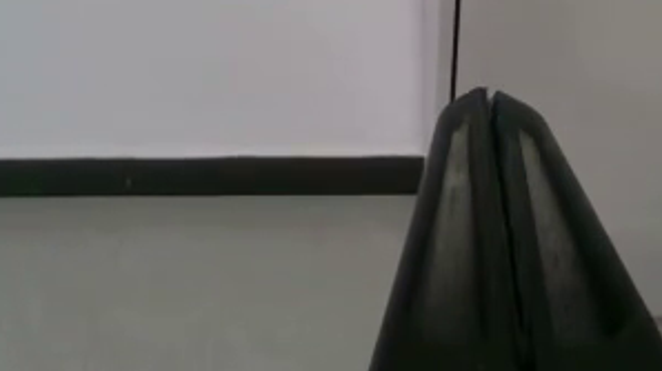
[INFO] the spot at 3,294 depth (from camera): 858 mm
[INFO] nearer item, the spot at 238,272 vs the spot at 512,76: the spot at 512,76
[INFO] measured depth of the spot at 329,261: 857 mm
[INFO] the spot at 616,125 distance from viewpoint: 460 mm
[INFO] the spot at 103,65 z distance from camera: 783 mm
[INFO] the spot at 340,125 distance from viewpoint: 830 mm
